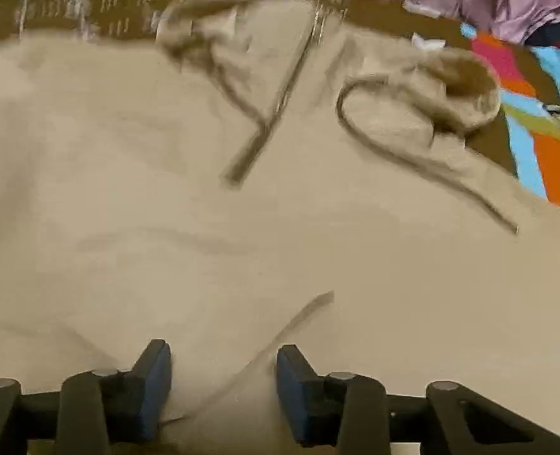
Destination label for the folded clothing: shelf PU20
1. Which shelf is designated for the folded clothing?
Shelf PU20
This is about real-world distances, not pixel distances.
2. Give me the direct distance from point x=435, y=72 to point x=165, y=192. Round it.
0.31 metres
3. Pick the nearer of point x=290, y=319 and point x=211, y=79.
point x=290, y=319
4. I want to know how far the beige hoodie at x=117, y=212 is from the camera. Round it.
0.23 metres
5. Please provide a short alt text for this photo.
A beige garment with drawstrings lies spread out before a black gripper.
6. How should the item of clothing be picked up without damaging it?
Pinch a fold of the fabric gently and avoid pulling on the cords.
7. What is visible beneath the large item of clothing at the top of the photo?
A brown patterned surface
